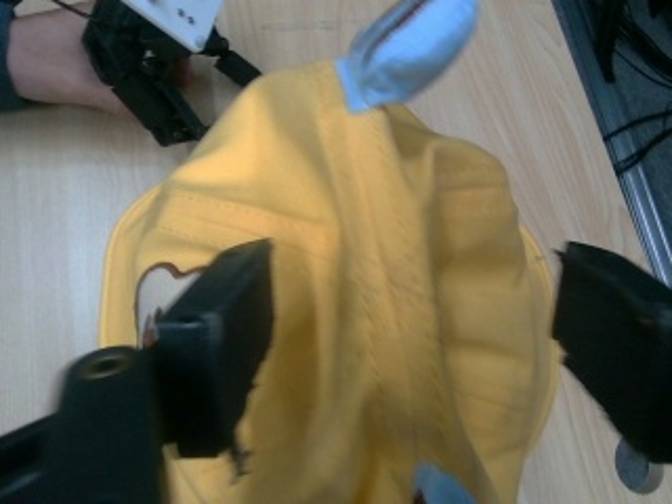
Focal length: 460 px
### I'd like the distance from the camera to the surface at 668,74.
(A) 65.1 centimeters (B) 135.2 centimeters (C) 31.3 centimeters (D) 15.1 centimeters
B

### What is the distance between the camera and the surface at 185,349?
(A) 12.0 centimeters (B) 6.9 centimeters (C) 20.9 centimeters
B

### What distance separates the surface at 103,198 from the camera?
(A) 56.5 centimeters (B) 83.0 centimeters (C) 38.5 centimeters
C

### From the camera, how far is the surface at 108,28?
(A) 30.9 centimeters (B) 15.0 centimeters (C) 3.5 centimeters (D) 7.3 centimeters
A

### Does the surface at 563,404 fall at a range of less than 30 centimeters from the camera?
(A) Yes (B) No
B

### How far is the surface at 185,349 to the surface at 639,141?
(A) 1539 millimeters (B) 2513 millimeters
A

